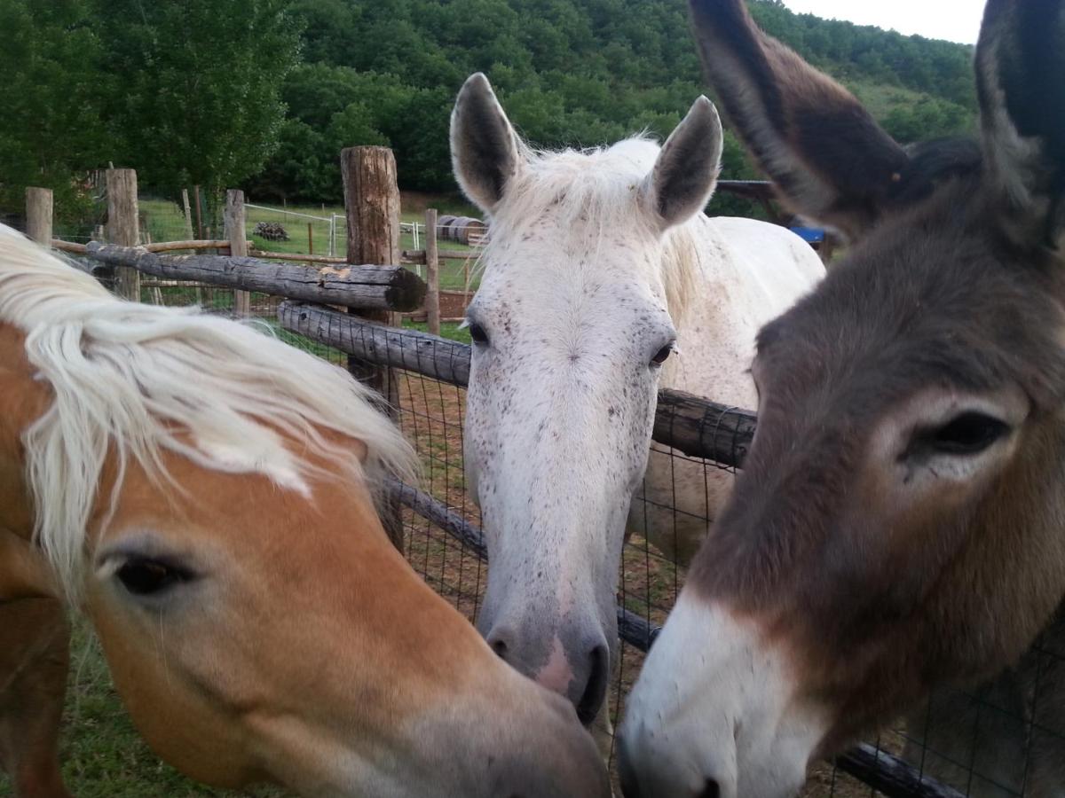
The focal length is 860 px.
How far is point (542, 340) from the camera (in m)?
1.03
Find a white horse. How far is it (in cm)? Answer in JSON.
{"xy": [600, 366], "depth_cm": 101.0}
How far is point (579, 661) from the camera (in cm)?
88.0
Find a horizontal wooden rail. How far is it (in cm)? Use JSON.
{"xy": [453, 368], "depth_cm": 132.0}
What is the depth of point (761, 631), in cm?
69.5
